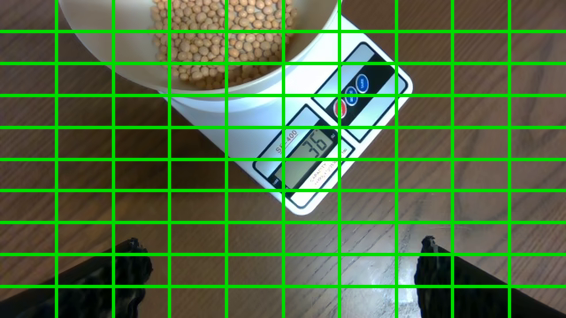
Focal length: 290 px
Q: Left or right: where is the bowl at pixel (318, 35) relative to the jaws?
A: right
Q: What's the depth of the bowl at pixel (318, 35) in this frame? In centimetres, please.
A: 15.8
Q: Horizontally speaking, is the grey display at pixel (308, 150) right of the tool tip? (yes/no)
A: yes
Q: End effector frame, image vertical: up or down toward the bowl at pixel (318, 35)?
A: up
